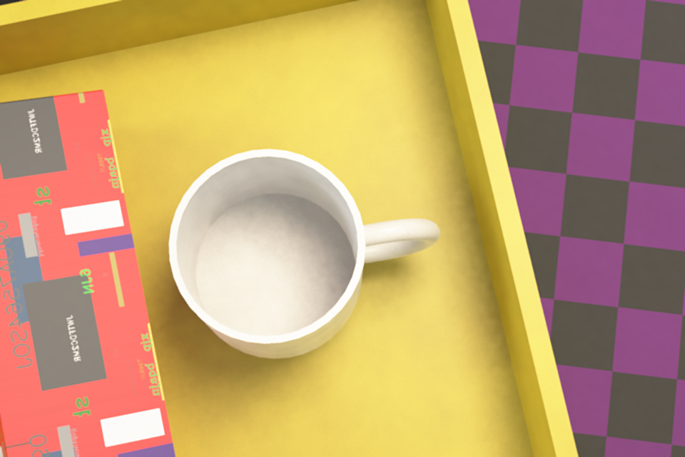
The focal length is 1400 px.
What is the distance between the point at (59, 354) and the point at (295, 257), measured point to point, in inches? 5.4 inches.
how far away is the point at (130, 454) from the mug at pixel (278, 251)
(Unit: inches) 5.4 inches.
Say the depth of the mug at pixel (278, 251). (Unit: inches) 27.6 inches.
